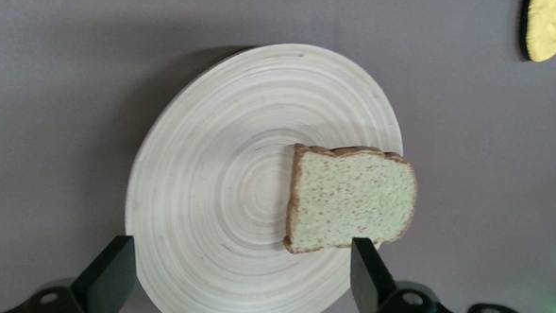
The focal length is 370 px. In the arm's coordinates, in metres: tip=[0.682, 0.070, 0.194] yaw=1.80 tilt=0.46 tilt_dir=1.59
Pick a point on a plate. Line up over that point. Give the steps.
Plate: pixel (208, 194)
Spot straight below the gripper: (169, 164)
Error right in the image ~ 0.038 m
Error up in the image ~ -0.041 m
Image right, in the arm's axes = (cos(yaw), sin(yaw)) = (cos(1.80), sin(1.80)) = (-0.227, 0.974)
Image up, in the arm's axes = (-sin(yaw), cos(yaw)) = (-0.974, -0.227)
Move = error right * image right + error up * image up = 0.038 * (-0.227, 0.974) + (-0.041) * (-0.974, -0.227) = (0.031, 0.046) m
New position = tip + move = (0.682, 0.070) + (0.031, 0.046) = (0.713, 0.116) m
Length of the move = sqrt(0.031**2 + 0.046**2) = 0.055 m
Lined up before the move (within 0.02 m)? 0.055 >= 0.02, so no
